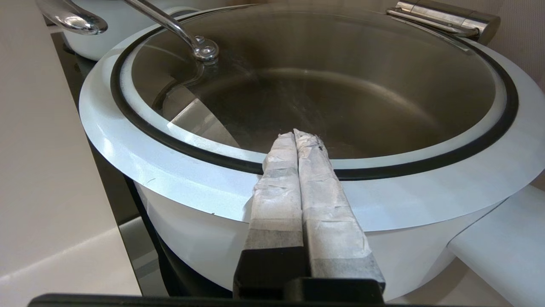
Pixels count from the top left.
### Verify: point [69, 52] has smaller depth from the camera than point [530, 66].
no

### What's nearer the camera in this picture, point [44, 65] or point [57, 120]?
point [57, 120]

### Depth of point [78, 53] from the viewer?
0.50 m

### What's the depth to point [120, 285]?
0.19 m

### Depth estimate for point [128, 205], please.
0.25 m

### Find the distance between point [69, 52] and point [78, 53].
0.05 m

